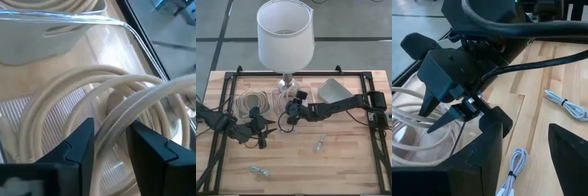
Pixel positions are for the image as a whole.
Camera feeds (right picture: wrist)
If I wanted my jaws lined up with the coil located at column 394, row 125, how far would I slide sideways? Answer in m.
Left 0.243 m
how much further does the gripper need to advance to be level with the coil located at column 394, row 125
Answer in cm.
21.6 cm
